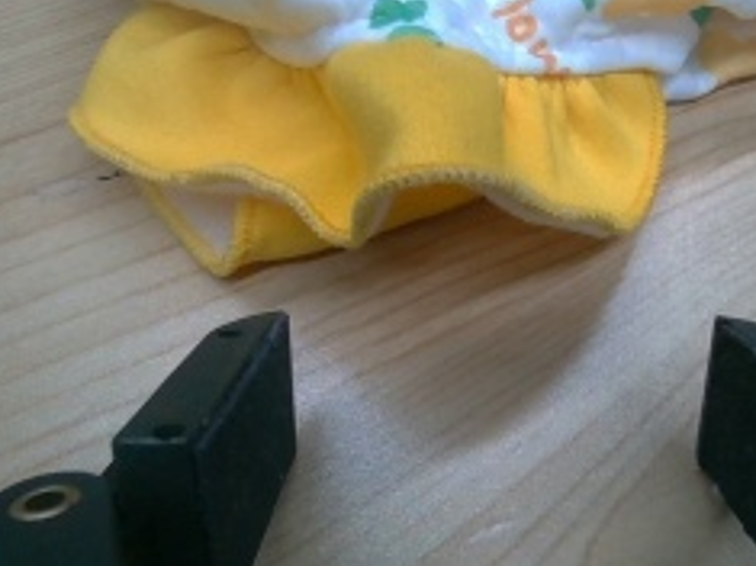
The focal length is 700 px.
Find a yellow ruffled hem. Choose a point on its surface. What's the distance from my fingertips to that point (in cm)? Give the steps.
Where the fingertips would meet: at (491, 371), depth ≈ 11.4 cm
Yellow ruffled hem: at (291, 159), depth ≈ 11.2 cm
Forward = object depth - fingertip depth = 11.2 - 11.4 = -0.2 cm
Right of the fingertips ≈ -3.2 cm
Down from the fingertips ≈ -3.4 cm
Straight-line distance = sqrt(forward^2 + right^2 + down^2) = sqrt((-0.2)^2 + (-3.2)^2 + (-3.4)^2) = 4.7 cm
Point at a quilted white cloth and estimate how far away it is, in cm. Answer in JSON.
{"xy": [712, 11], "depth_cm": 12.7}
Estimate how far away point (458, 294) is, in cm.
12.0
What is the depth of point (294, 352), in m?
0.115
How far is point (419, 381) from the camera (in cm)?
11.2
